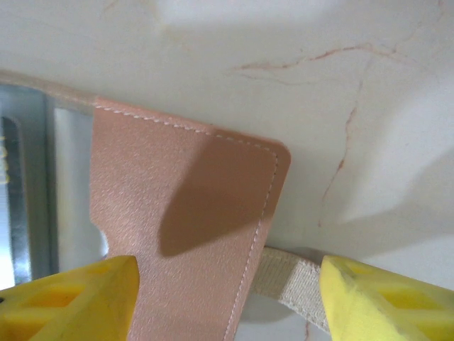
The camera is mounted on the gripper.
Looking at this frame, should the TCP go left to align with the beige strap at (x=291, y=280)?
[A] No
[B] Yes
[A]
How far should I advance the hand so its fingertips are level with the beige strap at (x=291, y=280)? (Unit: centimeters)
0.8 centimeters
